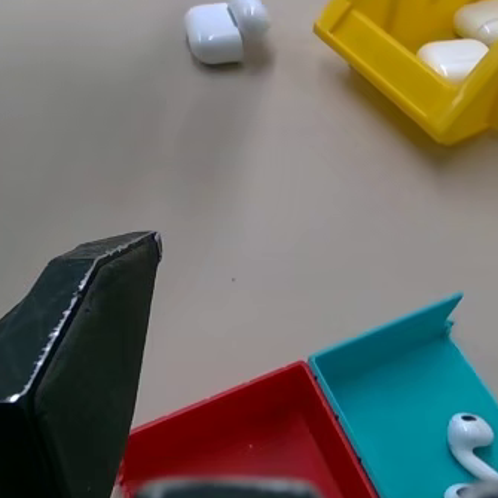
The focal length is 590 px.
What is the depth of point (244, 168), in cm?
30.9
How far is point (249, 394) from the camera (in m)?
0.200
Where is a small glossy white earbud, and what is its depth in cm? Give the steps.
Pixel: (469, 433)
Opposite edges: (464, 413), (481, 479)
Apparent size = √((481 − 464)² + (479 − 413)²) = 68 px
Actual size ≈ 2.3 cm
Distance from the camera = focal length × actual size / apparent size = 590 × 2.3 / 68 = 20.0 cm
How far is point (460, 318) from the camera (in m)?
0.255
